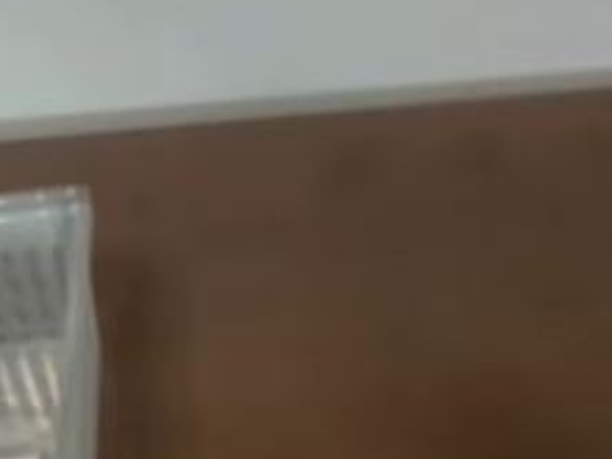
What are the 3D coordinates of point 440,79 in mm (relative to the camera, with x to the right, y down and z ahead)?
(93, -107, 654)

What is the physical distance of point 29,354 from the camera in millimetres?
470

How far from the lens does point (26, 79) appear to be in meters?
0.639

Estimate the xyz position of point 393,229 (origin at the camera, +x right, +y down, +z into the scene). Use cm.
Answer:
(4.9, -0.1, 53.5)

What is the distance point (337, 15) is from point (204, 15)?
0.091 m

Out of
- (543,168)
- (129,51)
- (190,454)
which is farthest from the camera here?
(129,51)

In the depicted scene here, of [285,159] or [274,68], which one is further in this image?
[274,68]

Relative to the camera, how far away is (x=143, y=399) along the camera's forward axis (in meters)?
0.448

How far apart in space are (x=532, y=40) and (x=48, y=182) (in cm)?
34.7

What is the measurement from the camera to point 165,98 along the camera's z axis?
655 millimetres

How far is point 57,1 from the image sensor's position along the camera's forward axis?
602 millimetres

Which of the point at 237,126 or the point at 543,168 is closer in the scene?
the point at 543,168

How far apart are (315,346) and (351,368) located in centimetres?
2.4

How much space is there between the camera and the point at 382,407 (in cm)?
43.4

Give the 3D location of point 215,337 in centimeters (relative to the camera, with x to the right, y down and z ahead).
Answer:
(-4.9, 5.7, 47.8)

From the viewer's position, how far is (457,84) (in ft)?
2.144

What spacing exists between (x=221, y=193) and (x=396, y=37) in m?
0.169

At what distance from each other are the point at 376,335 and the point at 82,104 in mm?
310

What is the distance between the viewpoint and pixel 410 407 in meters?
0.433

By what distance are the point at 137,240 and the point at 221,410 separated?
14.9 cm

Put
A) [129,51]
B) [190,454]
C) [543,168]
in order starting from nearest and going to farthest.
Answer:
[190,454] → [543,168] → [129,51]

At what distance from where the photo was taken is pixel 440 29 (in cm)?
63.0
